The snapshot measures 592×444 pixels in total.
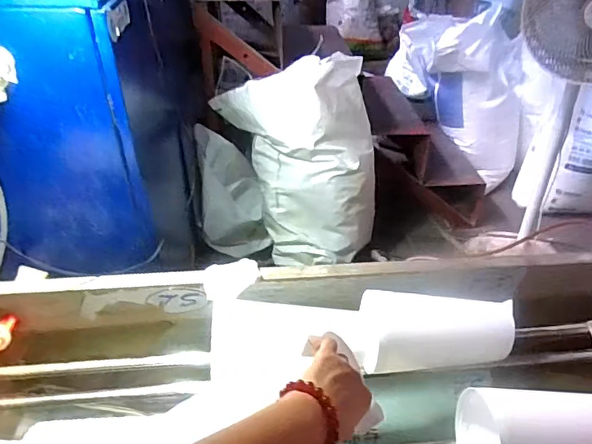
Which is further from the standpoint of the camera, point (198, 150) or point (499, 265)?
point (198, 150)

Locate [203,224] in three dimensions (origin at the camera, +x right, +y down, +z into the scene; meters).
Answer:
(-0.257, 0.009, 1.419)

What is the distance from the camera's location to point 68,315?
806mm

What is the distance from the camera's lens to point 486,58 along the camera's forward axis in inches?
73.69

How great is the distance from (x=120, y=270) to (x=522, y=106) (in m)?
1.73

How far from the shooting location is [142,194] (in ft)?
2.86

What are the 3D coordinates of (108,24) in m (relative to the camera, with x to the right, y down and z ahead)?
(-0.265, -0.283, 0.745)

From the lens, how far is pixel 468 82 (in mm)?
1877

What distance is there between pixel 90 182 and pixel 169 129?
1.169 feet

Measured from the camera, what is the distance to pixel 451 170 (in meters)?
1.80

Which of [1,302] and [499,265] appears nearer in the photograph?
[1,302]

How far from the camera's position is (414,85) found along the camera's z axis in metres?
1.99

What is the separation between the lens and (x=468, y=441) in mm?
650

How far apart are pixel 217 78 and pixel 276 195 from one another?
398 mm

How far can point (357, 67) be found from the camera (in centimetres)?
132.6

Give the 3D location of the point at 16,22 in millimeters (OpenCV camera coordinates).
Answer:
(-381, -274, 726)

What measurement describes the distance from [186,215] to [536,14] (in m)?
1.04

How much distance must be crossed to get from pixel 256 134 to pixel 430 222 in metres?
0.75

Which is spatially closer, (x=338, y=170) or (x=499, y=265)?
(x=499, y=265)

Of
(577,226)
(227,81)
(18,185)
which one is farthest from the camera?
(577,226)

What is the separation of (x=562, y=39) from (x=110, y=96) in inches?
43.06

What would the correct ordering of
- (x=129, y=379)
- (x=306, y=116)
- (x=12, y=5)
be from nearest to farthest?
1. (x=12, y=5)
2. (x=129, y=379)
3. (x=306, y=116)

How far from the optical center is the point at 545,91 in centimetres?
185.7
